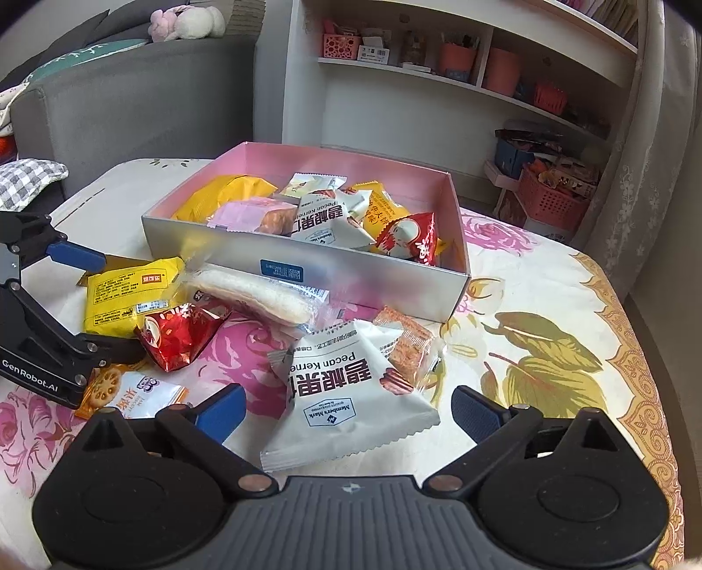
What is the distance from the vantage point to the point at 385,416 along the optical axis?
0.421 ft

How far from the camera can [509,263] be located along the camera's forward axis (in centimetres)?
30.8

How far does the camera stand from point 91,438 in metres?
0.061

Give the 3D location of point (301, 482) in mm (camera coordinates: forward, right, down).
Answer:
(57, -10, 34)

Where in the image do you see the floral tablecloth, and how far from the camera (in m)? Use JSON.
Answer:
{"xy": [548, 350], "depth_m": 0.229}

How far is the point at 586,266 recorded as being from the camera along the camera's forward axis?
34.3cm

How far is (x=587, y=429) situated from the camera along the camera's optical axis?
0.069 m

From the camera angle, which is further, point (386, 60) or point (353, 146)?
point (353, 146)

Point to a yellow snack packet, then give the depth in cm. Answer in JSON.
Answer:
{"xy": [127, 293], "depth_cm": 18.6}

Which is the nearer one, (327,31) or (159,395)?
(159,395)

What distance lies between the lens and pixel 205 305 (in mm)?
193

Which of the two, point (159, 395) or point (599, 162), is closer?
point (159, 395)

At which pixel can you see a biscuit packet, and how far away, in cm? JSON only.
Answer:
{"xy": [131, 390], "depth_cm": 15.2}

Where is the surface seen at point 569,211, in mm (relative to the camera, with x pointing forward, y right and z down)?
(735, 603, -273)

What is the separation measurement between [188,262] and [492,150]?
1.182 meters

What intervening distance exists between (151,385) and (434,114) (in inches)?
46.84

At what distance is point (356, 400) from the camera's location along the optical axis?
0.134 m

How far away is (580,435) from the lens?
6.5 centimetres

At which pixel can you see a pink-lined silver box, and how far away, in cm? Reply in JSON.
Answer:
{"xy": [272, 259], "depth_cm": 22.0}

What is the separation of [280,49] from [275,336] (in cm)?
113.3

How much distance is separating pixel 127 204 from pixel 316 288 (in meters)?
0.289

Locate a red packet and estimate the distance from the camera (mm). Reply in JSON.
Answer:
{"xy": [180, 333], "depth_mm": 172}

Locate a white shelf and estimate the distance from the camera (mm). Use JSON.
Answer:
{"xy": [438, 79], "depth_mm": 751}
